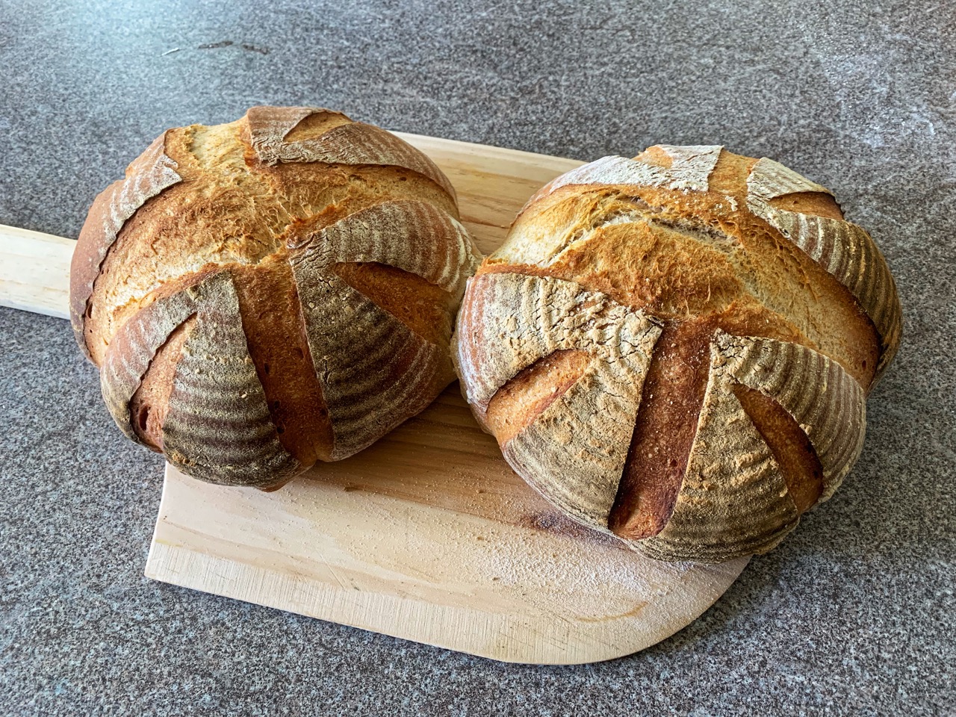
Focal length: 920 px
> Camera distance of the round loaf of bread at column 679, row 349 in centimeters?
42.2 cm.
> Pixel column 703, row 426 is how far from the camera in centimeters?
41.8 cm.
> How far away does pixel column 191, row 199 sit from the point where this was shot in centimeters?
45.6 cm.
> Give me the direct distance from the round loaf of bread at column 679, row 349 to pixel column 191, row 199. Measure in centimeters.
24.8 cm.
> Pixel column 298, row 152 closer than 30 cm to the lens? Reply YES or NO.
NO.
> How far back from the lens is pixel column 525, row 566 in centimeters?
48.5 cm.
